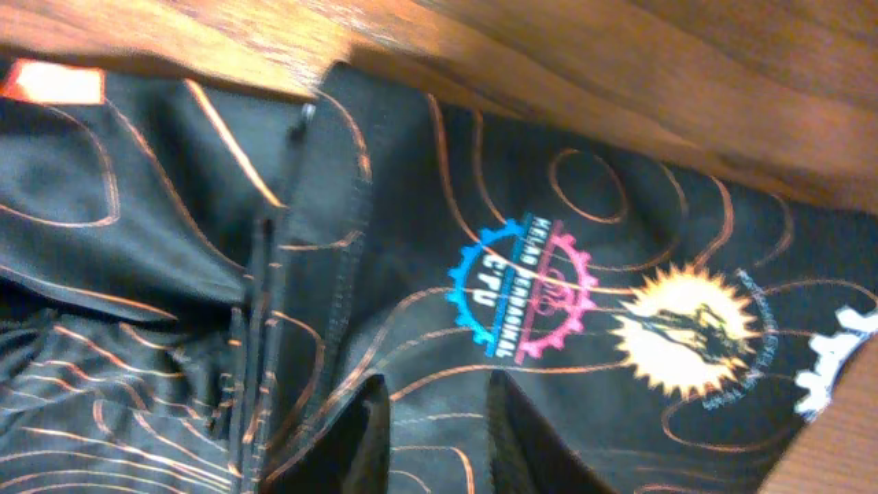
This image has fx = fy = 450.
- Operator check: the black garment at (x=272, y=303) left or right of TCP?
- That's left.
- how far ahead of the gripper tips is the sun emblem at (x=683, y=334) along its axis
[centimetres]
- Estimated 4.2 centimetres.
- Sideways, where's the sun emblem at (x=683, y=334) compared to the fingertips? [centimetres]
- For the sun emblem at (x=683, y=334): 7.7 centimetres right.
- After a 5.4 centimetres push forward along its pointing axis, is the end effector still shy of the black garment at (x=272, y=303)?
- no
